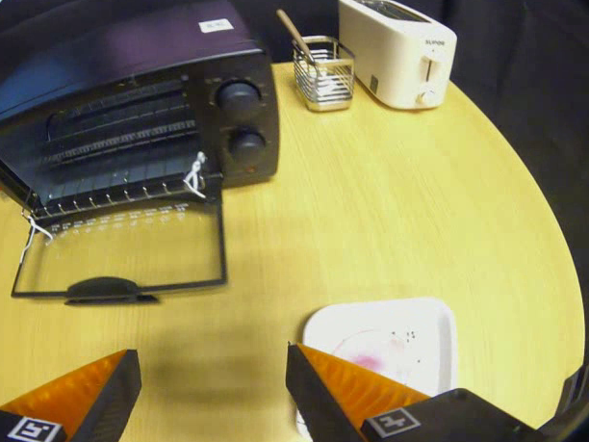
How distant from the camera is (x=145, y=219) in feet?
1.123

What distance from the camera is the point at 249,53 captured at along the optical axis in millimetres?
220

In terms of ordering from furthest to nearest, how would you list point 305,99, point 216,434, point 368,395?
point 305,99
point 216,434
point 368,395

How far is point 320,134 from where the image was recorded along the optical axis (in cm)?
42.1

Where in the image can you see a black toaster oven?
(137,110)

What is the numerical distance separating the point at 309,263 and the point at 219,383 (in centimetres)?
16.4

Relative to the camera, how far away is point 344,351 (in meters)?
0.274

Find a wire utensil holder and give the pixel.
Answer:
[324,72]

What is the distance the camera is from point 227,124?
28.2cm

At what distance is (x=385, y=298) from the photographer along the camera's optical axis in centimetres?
30.3

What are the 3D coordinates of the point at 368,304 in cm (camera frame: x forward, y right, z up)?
(29.4, 7.5, -9.1)

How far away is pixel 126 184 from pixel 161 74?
0.160m

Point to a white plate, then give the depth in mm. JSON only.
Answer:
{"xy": [392, 335], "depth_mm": 282}

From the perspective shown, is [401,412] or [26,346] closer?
[401,412]

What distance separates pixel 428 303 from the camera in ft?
0.971

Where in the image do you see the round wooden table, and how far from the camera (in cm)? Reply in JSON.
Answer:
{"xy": [377, 220], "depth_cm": 34.8}

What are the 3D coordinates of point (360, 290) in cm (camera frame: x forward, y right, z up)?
(30.8, 6.9, -7.8)

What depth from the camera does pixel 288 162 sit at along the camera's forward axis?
1.290ft

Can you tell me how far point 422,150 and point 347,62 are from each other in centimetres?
17.5

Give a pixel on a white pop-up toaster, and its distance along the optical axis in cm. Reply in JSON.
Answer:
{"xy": [399, 52], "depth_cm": 35.8}

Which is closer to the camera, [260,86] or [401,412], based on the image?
[401,412]

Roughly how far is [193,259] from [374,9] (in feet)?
1.752
